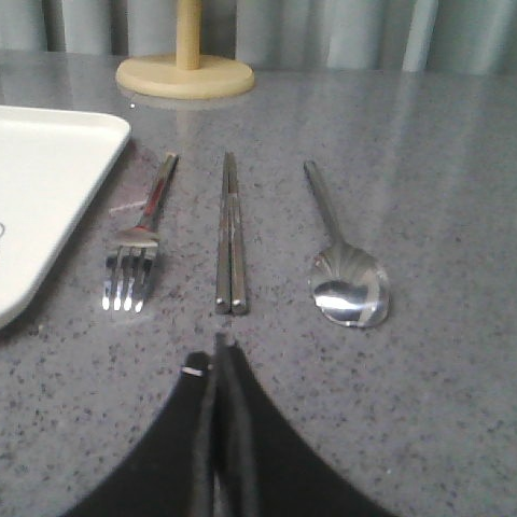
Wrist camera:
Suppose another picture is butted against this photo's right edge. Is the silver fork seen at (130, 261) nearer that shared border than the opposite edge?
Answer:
No.
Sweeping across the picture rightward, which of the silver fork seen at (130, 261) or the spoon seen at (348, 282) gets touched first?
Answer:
The silver fork.
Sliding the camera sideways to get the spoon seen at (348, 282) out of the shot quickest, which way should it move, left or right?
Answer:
Left.
